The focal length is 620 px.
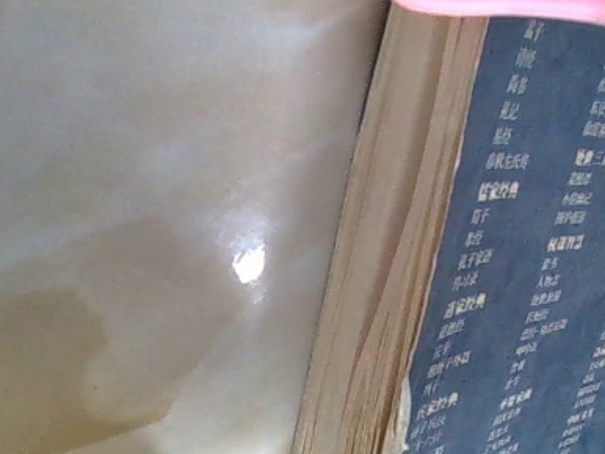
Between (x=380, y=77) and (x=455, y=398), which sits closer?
(x=380, y=77)

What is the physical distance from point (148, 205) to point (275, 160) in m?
0.02

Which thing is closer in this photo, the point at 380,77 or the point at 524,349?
the point at 380,77

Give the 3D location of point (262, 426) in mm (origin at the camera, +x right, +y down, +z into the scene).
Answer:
(-6, 31, 92)

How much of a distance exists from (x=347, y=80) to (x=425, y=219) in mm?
20

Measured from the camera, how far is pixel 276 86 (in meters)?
0.08

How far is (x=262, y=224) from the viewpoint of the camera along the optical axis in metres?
0.08

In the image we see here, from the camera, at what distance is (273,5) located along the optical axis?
0.237 ft

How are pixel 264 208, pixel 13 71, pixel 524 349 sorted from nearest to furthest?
pixel 13 71
pixel 264 208
pixel 524 349

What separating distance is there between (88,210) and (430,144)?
0.132 feet

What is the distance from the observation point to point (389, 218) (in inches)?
3.06

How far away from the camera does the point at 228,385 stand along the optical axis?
0.282 feet

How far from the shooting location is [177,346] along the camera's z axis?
0.260 ft

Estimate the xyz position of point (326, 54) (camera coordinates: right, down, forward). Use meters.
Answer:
(0.003, -0.021, 0.078)

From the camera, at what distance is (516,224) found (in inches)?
3.66

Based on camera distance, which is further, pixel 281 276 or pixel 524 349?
pixel 524 349

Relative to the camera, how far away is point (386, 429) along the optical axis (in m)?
0.09

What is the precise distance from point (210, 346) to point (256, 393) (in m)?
0.01

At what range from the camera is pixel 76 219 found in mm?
67

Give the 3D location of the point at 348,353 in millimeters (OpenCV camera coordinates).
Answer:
(6, 17, 84)

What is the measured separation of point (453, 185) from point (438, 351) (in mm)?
27

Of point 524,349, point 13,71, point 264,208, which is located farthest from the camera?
point 524,349

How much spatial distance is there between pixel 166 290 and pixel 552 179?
2.33 inches
